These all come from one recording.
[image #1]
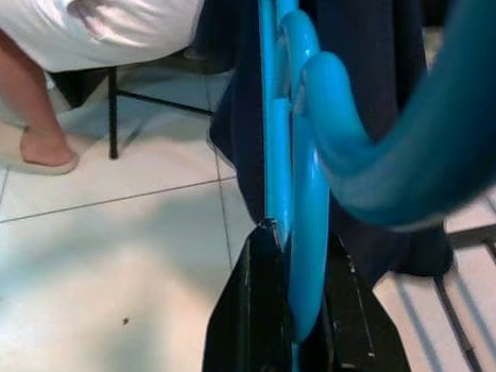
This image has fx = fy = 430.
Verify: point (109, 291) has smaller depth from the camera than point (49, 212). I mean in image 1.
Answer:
yes
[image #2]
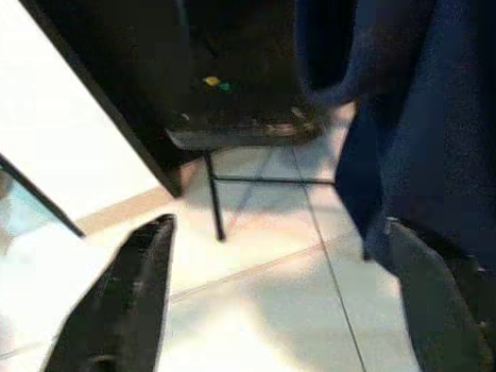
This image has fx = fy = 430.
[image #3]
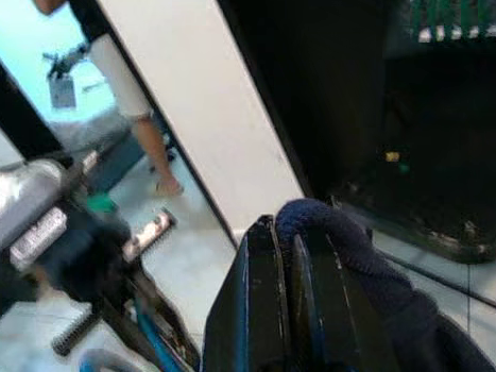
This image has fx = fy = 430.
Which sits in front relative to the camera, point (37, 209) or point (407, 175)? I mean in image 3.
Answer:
point (37, 209)
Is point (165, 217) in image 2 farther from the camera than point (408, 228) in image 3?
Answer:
no
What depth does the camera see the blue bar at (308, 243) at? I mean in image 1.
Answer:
~6.9 cm
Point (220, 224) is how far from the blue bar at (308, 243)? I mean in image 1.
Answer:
~79.8 cm
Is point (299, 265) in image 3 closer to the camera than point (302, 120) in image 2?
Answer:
yes
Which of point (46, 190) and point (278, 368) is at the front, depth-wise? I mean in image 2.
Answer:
point (278, 368)
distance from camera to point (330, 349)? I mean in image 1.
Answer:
~6.6 cm
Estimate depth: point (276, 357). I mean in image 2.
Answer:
~84.1 cm
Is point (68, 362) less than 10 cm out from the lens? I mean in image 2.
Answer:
yes
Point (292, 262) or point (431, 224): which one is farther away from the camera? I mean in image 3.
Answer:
point (431, 224)
